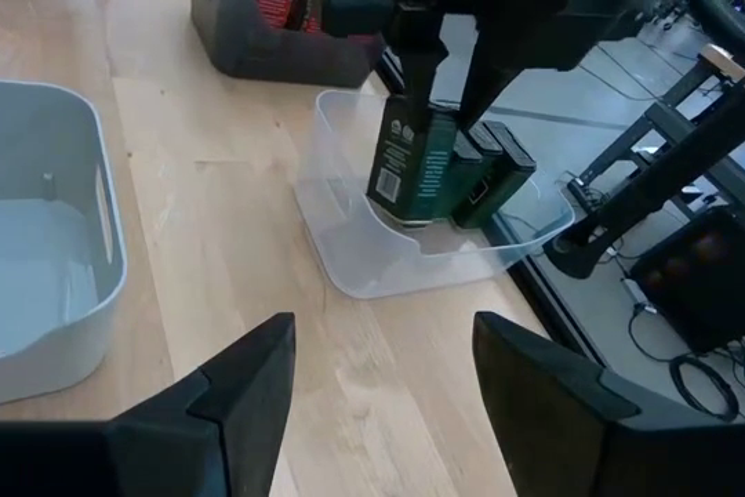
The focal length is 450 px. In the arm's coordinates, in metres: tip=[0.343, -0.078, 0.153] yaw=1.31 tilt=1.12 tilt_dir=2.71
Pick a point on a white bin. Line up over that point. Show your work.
White bin: pixel (10, 249)
Where the gripper would land: (254, 489)
Error right in the image ≈ -0.154 m
Error up in the image ≈ 0.106 m
Image right, in the arm's axes = (cos(yaw), sin(yaw)) = (cos(1.31), sin(1.31)) = (0.258, 0.966)
Image up, in the arm's axes = (-sin(yaw), cos(yaw)) = (-0.966, 0.258)
Move = error right × image right + error up × image up = -0.154 × (0.258, 0.966) + 0.106 × (-0.966, 0.258) = (-0.142, -0.121) m
Target = tip + move = (0.343, -0.078) + (-0.142, -0.121) = (0.201, -0.199) m
Distance to move = √((-0.142)² + (-0.121)²) = 0.187 m
Lined up to begin with (within 0.02 m)? 0.187 ≥ 0.02, so no
